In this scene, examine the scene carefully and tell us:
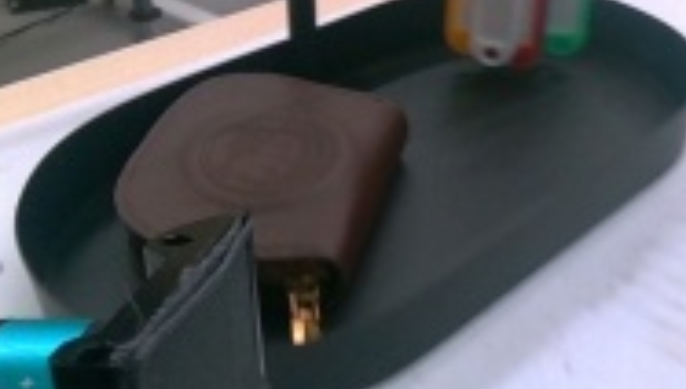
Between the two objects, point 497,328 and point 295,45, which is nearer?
point 497,328

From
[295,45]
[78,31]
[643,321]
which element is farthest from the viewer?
[78,31]

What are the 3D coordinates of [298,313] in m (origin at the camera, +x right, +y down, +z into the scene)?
(-0.013, 0.037, 0.247)

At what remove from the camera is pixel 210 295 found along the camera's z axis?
0.295ft

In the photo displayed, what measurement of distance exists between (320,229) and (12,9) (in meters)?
2.017

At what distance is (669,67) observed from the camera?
0.358 m

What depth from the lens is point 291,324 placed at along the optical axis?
0.249m

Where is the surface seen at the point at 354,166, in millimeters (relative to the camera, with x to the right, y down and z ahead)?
(5, -9, 286)

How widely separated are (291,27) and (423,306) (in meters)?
0.157

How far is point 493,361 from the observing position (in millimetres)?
243

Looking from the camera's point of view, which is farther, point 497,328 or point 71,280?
point 71,280

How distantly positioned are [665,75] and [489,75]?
0.084 m

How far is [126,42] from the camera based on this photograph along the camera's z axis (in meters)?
1.913

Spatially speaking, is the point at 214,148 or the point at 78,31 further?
the point at 78,31

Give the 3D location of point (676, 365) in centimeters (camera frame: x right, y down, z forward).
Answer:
(10.5, 5.3, 23.6)

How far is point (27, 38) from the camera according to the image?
193.6 centimetres

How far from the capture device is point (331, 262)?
0.818 ft

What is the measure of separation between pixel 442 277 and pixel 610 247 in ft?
0.280

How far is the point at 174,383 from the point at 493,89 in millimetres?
319

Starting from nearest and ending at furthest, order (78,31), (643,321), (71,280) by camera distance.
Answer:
(643,321) < (71,280) < (78,31)

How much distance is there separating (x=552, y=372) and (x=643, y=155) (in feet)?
0.339

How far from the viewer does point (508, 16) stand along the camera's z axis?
356 mm

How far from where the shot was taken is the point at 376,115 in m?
0.311
